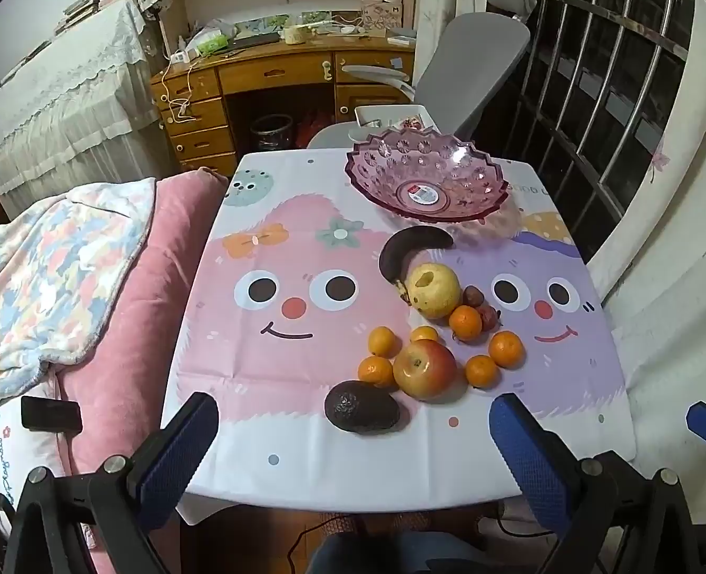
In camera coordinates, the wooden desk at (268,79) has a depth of 112.8 centimetres.
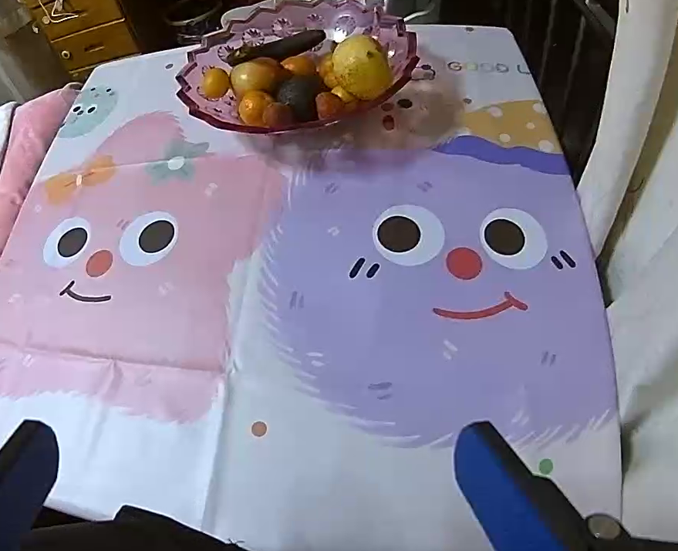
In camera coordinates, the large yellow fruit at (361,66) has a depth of 42.3 centimetres.
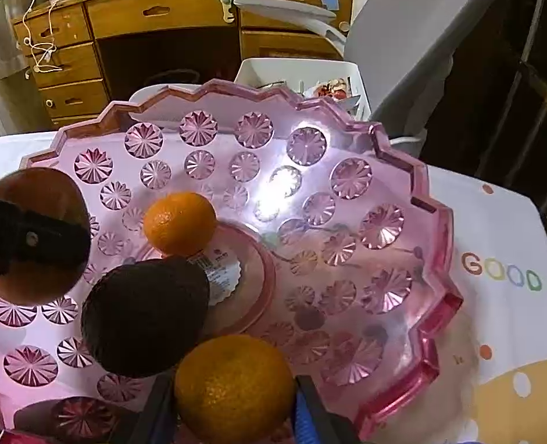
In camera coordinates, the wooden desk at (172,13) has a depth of 90.9 centimetres.
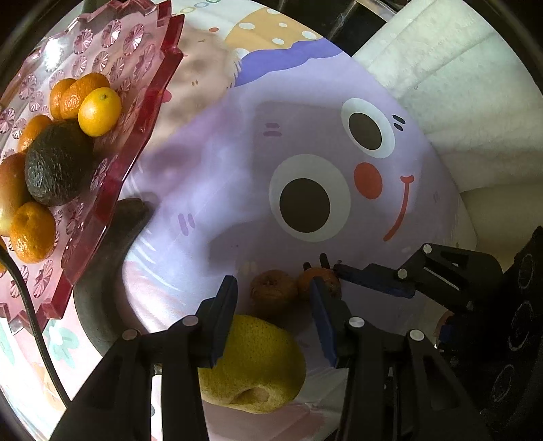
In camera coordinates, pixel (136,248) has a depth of 12.5 centimetres.
